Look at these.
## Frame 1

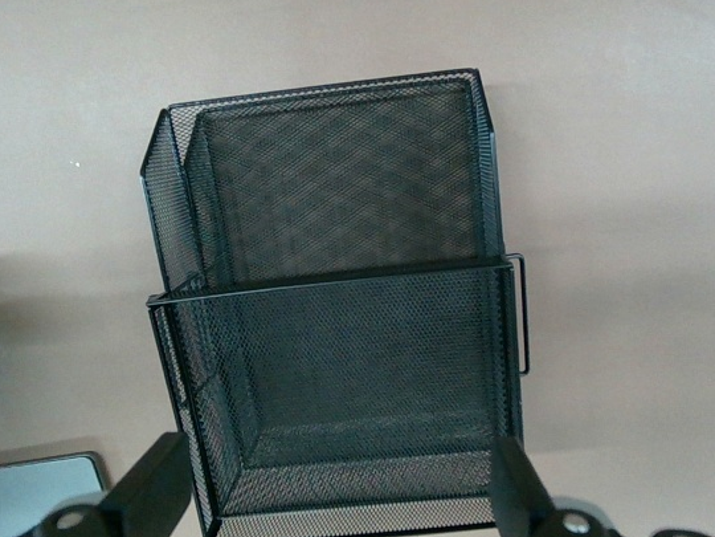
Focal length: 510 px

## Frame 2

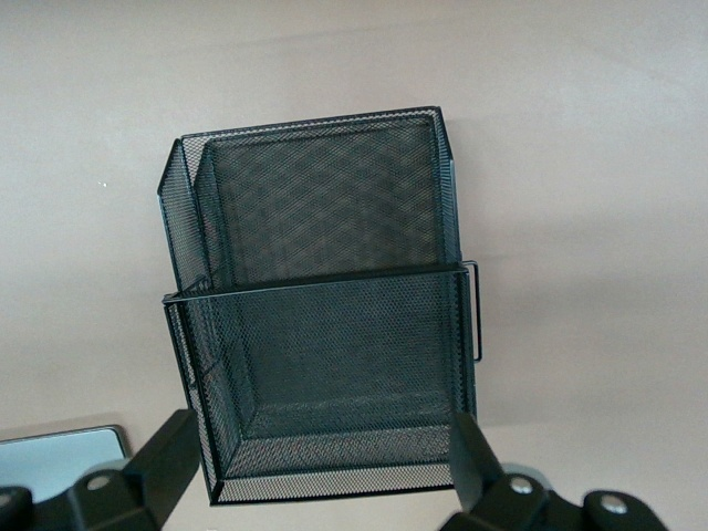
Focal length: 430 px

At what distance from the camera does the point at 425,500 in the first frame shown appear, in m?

roughly 0.407 m

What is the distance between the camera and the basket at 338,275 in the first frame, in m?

roughly 0.368 m

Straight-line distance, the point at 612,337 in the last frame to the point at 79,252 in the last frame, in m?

roughly 0.635 m

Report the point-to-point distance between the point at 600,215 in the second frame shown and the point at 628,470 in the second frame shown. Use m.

roughly 0.334 m

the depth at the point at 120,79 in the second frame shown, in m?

roughly 0.454 m

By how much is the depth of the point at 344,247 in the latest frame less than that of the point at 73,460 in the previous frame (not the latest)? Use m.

0.078 m

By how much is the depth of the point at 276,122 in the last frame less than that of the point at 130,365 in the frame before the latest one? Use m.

0.076 m

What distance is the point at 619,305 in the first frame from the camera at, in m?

roughly 0.483 m

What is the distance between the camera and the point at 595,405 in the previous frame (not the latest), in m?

roughly 0.509 m

